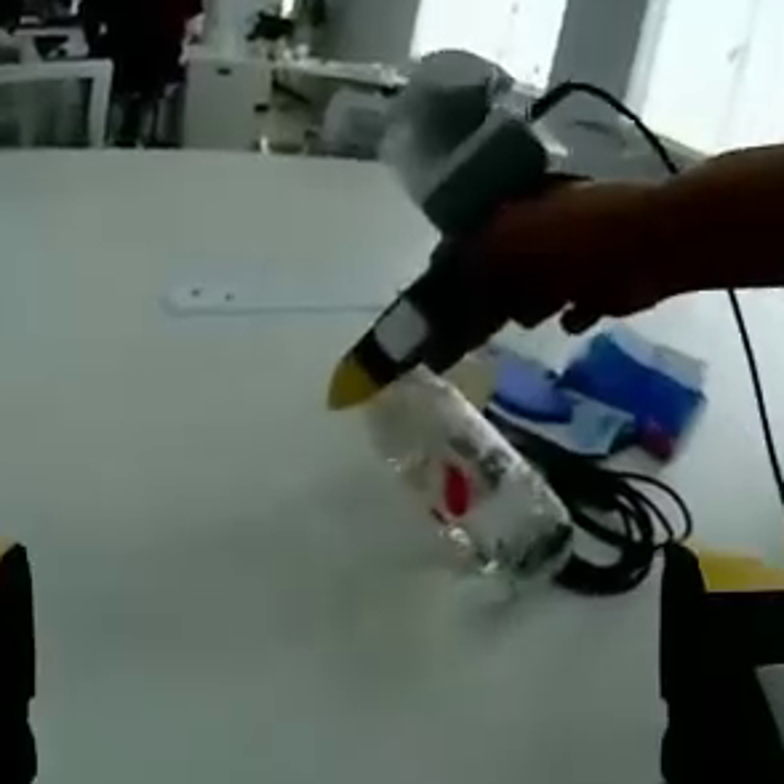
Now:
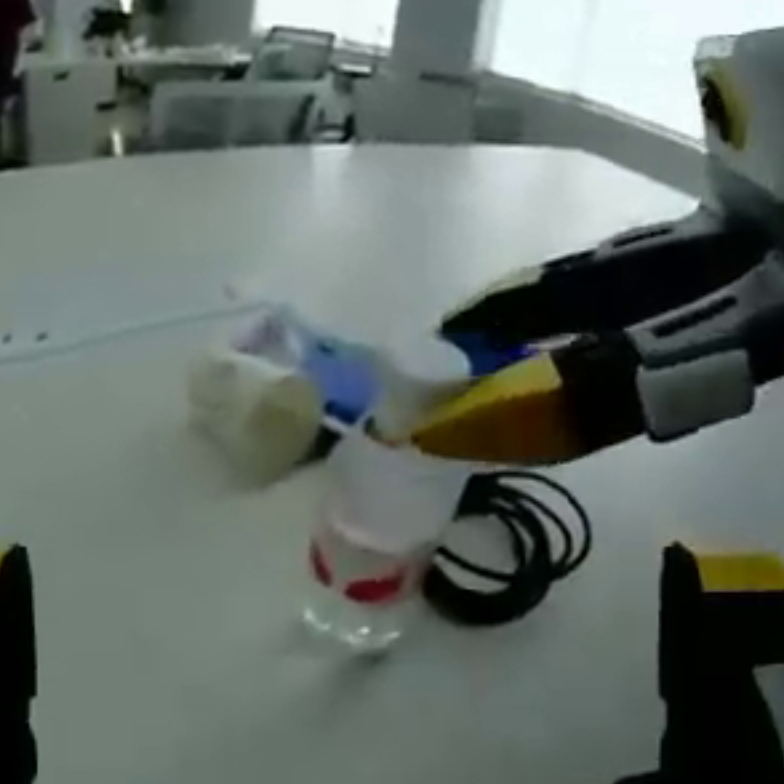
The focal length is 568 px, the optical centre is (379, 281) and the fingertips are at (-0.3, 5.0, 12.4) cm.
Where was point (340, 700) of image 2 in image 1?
[434, 663]
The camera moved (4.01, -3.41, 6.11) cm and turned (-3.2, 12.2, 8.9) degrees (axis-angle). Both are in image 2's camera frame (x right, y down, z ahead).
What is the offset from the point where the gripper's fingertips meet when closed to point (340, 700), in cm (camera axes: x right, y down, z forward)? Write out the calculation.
Same point in image 1: (434, 663)
Lens distortion: too large to triangulate
Depth by eye ≈ 22.2 cm
Right of the camera ≈ -1.9 cm
Down from the camera ≈ 20.4 cm
From the fingertips = (right, down, depth) - fingertips = (-1.9, 20.4, 22.2) - (-0.3, 5.0, 12.4) = (-1.6, 15.4, 9.8) cm
Would the fingertips close on that exact spot? no
